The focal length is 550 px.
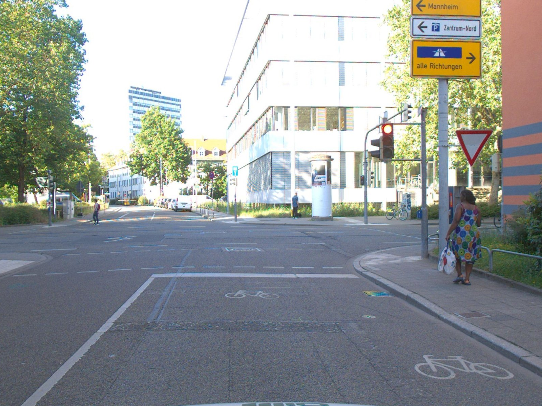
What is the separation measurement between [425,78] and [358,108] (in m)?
37.7

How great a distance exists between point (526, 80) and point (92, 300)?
13.9 m

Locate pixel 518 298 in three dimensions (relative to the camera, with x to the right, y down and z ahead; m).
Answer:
(3.66, 1.35, 8.19)

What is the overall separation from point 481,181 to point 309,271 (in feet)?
139

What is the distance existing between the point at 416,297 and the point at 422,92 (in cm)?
2578

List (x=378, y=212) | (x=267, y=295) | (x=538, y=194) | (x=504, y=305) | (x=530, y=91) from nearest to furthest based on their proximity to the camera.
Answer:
(x=504, y=305), (x=267, y=295), (x=538, y=194), (x=530, y=91), (x=378, y=212)

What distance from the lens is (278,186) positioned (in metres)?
47.2

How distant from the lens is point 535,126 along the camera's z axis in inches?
630

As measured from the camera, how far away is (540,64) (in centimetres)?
1573

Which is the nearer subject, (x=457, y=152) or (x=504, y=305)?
(x=504, y=305)

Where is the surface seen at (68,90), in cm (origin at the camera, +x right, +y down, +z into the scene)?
(-1352, -719, 3613)

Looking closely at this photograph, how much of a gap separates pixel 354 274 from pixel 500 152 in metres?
10.0

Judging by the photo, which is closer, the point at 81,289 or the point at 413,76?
the point at 81,289

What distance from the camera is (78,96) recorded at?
127 ft

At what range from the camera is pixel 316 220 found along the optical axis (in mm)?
35763

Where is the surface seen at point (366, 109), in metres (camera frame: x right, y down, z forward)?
(8.42, -7.89, 48.36)

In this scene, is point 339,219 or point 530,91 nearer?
point 530,91

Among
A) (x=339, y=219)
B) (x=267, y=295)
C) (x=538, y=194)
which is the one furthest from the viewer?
(x=339, y=219)

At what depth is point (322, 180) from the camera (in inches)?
1430

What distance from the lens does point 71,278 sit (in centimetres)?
1138

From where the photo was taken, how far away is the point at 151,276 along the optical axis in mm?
11027

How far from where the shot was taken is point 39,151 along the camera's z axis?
42.1 metres

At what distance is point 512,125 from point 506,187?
1.87 m
